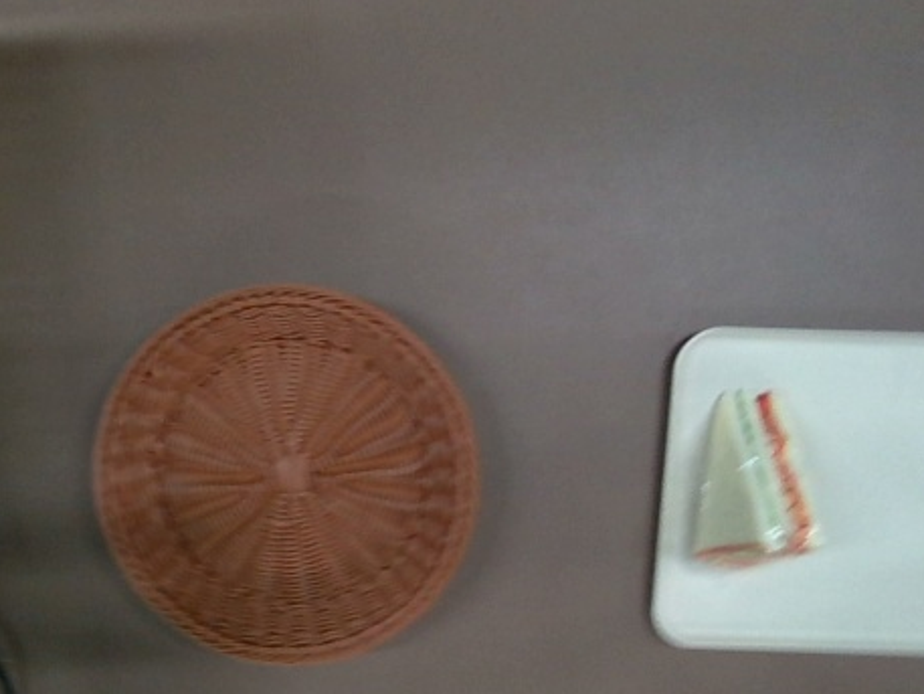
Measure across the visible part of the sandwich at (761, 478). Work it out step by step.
True span ≈ 7.4 cm
Edges: (702, 478), (799, 478)
Span in pixels = 799 - 702 = 97 px
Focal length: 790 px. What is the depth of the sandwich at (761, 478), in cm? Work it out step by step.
Distance = focal length × true span / span in pixels = 790 × 7.4 / 97 = 60.3 cm
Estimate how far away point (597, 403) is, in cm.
63.9
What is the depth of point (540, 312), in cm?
62.9
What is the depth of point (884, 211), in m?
0.61
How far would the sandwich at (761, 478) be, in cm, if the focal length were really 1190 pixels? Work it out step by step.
Distance = focal length × true span / span in pixels = 1190 × 7.4 / 97 = 90.8 cm
